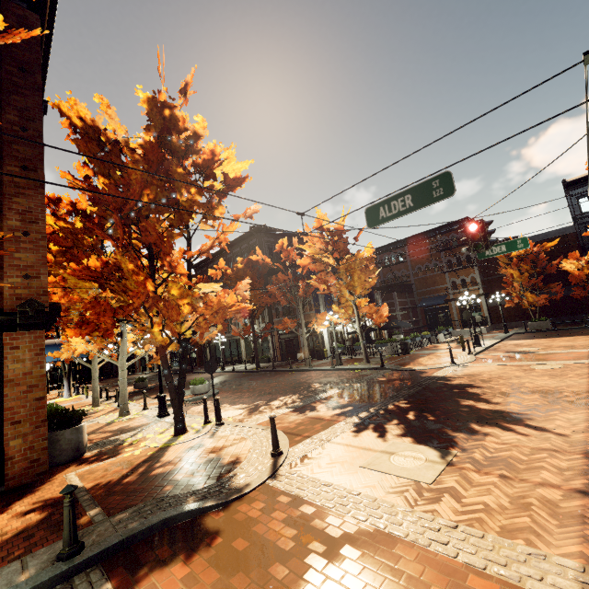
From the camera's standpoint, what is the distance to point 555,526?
11.2 feet

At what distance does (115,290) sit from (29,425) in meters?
3.70

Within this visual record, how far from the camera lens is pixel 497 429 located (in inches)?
250

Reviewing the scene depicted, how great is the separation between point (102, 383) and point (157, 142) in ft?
126

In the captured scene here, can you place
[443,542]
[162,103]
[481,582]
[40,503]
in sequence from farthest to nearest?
1. [162,103]
2. [40,503]
3. [443,542]
4. [481,582]

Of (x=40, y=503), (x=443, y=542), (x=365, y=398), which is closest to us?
(x=443, y=542)

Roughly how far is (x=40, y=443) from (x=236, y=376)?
54.2 ft

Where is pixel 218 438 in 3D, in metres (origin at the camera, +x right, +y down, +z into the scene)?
(-2.13, 4.03, 8.25)

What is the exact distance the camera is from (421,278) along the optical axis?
36.1 meters

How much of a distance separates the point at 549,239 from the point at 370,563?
37102 mm

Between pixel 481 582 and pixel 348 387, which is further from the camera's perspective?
pixel 348 387

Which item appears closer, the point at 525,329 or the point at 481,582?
the point at 481,582

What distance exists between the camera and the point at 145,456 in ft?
24.3

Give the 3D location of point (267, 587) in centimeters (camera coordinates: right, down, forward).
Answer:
(-29, 313, 315)

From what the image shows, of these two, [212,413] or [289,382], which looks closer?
[212,413]

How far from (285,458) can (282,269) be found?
1665 cm

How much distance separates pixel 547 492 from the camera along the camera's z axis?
4.05 meters

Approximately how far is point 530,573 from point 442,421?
4601mm

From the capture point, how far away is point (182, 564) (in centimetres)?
367

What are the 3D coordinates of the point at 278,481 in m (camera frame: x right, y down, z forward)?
(-0.30, 3.44, 5.41)

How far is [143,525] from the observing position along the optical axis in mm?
4391

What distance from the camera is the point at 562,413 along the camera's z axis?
670 cm

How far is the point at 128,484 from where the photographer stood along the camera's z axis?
5945mm
